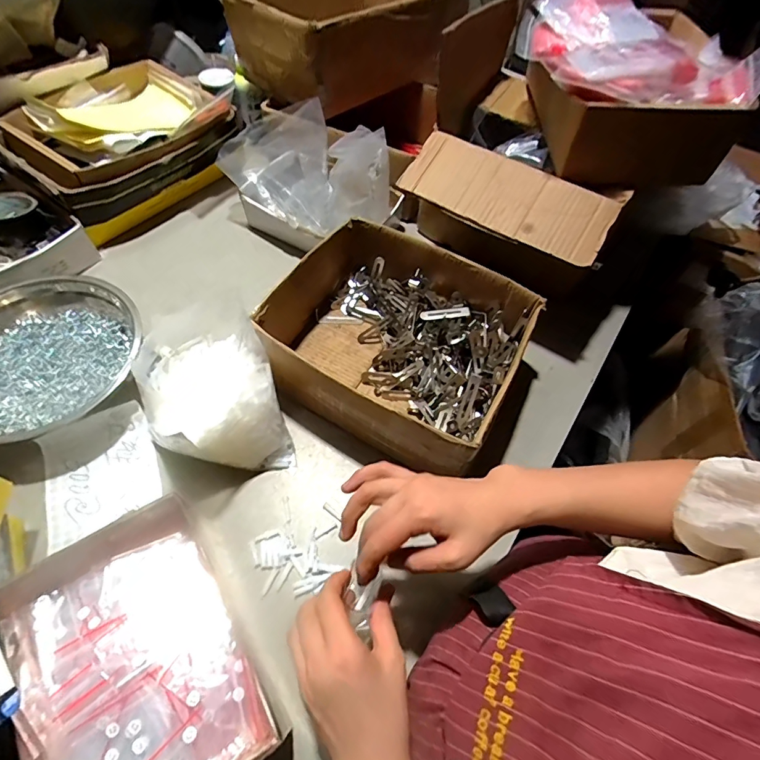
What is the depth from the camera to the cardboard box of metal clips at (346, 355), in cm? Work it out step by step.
Edges: (264, 299), (519, 415)
True size across the line of sight ≈ 38.3 cm
Apparent size = sqrt((519 - 264)^2 + (415 - 299)^2) = 280 px
Focal length ≈ 430 px
Distance = focal length * true size / apparent size = 430 * 38.3 / 280 = 58.8 cm
